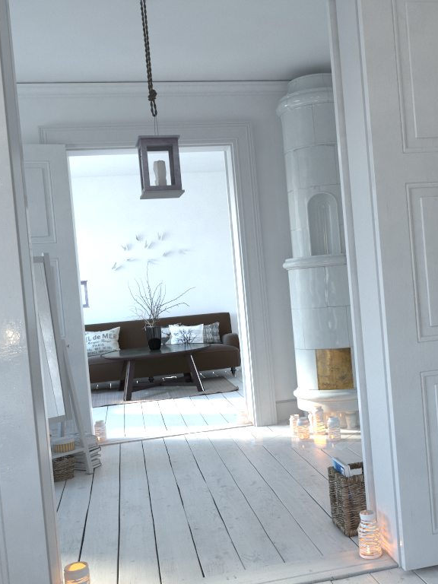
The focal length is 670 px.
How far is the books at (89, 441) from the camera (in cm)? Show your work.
Endpoints: (74, 442), (98, 441)
Physical size: about 16.3 cm
Apparent size = sqrt((98 - 74)^2 + (442 - 441)^2) = 24 px
Depth = focal length * physical size / apparent size = 670 * 16.3 / 24 = 455.0 cm
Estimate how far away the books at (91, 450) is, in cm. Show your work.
Endpoints: (71, 450), (101, 447)
Physical size: about 20.8 cm
Apparent size = sqrt((101 - 71)^2 + (450 - 447)^2) = 30 px
Depth = focal length * physical size / apparent size = 670 * 20.8 / 30 = 464.5 cm
